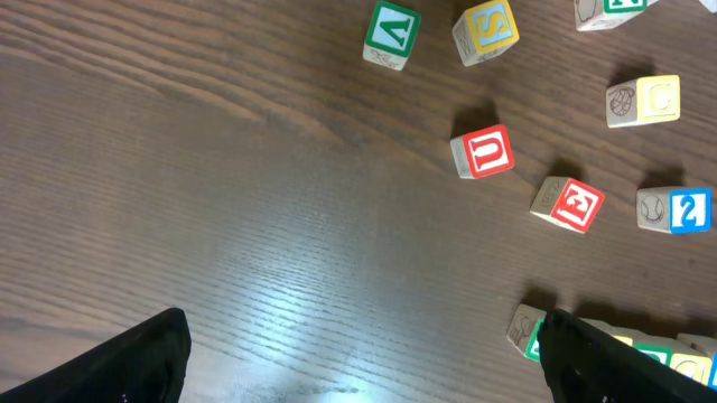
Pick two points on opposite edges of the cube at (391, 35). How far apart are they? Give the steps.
Actual span ≈ 3.0 cm
Edge pixels: (368, 28), (413, 42)
Apparent span = √((413 - 368)² + (42 - 28)²) = 47 px
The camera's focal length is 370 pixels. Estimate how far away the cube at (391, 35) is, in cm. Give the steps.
Depth = focal length × actual span / apparent span = 370 × 3.0 / 47 = 23.6 cm
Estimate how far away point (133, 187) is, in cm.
26.5
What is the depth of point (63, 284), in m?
0.268
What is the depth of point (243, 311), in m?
0.275
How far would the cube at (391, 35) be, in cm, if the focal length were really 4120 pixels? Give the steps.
Depth = focal length × actual span / apparent span = 4120 × 3.0 / 47 = 263.0 cm
